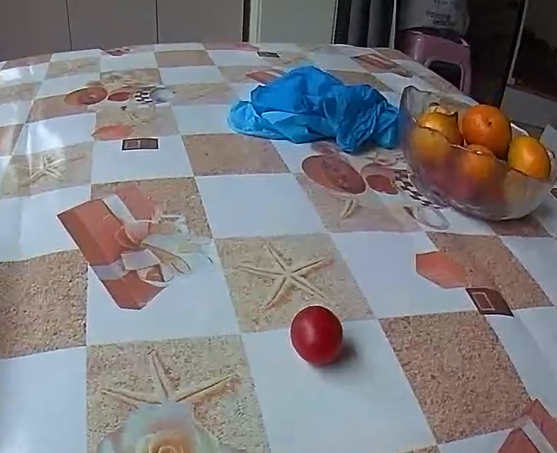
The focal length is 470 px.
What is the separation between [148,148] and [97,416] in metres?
0.22

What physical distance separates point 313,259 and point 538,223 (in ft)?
0.68

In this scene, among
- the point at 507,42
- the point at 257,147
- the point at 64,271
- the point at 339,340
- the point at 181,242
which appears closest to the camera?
the point at 339,340

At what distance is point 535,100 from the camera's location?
7.345 ft

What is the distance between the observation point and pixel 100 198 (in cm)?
26.5

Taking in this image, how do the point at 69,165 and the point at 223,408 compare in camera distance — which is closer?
the point at 223,408

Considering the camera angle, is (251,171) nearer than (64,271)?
No

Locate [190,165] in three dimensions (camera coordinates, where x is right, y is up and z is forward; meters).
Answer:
(-0.056, 0.041, 0.309)

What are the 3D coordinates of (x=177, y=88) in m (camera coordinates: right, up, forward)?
(-0.090, 0.136, 0.441)

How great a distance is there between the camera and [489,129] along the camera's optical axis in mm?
323

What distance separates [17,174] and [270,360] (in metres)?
0.22

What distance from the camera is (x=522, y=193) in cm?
28.5

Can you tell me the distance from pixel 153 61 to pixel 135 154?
0.26 meters

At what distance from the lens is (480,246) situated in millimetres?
285

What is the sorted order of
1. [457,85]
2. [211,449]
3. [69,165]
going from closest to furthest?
[211,449]
[69,165]
[457,85]

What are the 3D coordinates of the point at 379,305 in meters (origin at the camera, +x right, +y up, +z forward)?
(0.049, -0.035, 0.221)

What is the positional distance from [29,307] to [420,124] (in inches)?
10.31

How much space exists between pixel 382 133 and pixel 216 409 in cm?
27.8

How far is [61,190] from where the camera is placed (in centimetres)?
27.1

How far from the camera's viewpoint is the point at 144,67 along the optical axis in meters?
0.50

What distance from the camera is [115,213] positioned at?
0.832ft

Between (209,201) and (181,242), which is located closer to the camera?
(181,242)

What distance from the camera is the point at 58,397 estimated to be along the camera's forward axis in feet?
0.50
